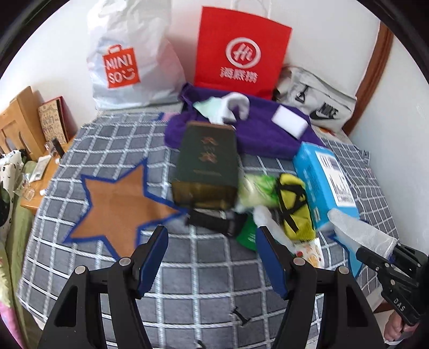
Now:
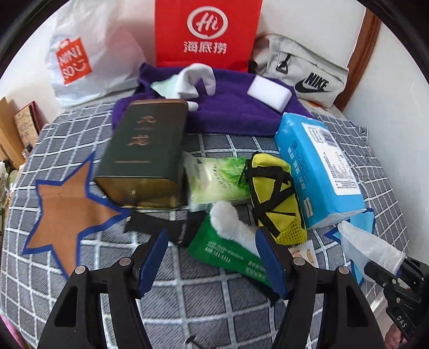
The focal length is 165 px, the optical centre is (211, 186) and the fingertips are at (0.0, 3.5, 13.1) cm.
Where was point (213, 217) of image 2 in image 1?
[255, 217]
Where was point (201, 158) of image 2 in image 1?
[244, 174]
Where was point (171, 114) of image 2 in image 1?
[227, 138]
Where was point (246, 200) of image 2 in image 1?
[276, 206]
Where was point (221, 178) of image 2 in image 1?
[259, 189]
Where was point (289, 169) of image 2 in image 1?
[304, 186]
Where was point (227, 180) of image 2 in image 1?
[263, 191]
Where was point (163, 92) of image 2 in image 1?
[205, 113]
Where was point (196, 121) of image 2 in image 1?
[239, 144]
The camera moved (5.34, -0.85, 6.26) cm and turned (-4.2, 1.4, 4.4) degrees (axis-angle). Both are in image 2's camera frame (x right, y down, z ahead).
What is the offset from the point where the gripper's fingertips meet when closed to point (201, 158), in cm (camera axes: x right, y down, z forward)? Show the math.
Match in image 1: (244, 174)
Lens distortion: small
Without the rotation = (244, 174) rotated by (4.2, -1.4, -4.4) degrees = (239, 159)
Shift in x = 239 − 201 = 38 px
Pixels from centre = 239 − 211 = 28 px
Depth = (focal length × move right − pixels from centre × move ahead) / shift = (165 × 5.34 − 28 × 6.26) / 38 = (881.1 − 175.28) / 38 = 705.82 / 38 = 18.6 cm
Right of the camera = (x − centre x) × depth / focal length = (201 − 211) × 18.6 / 165 = -1.1 cm
Down from the camera = (y − centre y) × depth / focal length = (158 − 186) × 18.6 / 165 = -3.2 cm
Offset = (right, down, depth) − fingertips = (-1.1, -3.2, 18.6) − (0.0, 3.5, 13.1) = (-1.1, -6.7, 5.5) cm
If I closed now, would that point be between the fingertips? no
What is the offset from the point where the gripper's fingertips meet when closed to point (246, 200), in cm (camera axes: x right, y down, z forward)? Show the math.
Match in image 1: (276, 206)
Lens distortion: too large to triangulate
Estimated depth ≈ 17.5 cm
Right of the camera = (x − centre x) × depth / focal length = (246 − 211) × 17.5 / 165 = 3.7 cm
Down from the camera = (y − centre y) × depth / focal length = (200 − 186) × 17.5 / 165 = 1.5 cm
Offset = (right, down, depth) − fingertips = (3.7, 1.5, 17.5) − (0.0, 3.5, 13.1) = (3.7, -2.0, 4.4) cm
If I closed now, would that point be between the fingertips? no
